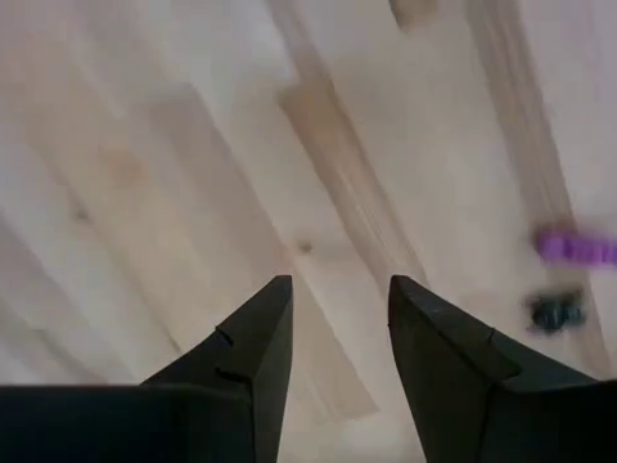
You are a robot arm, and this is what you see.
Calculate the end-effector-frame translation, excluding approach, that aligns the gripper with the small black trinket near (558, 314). right 11.6 centimetres and down 5.8 centimetres
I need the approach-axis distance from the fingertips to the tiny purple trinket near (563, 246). 7.8 centimetres
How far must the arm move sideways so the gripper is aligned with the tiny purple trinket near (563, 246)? right 10.5 centimetres
